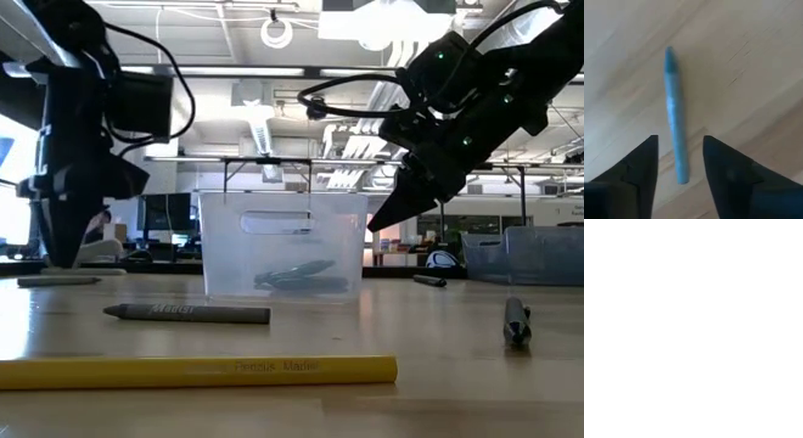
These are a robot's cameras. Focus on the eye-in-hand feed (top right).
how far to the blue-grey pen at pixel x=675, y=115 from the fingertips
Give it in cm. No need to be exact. Approx. 2cm.
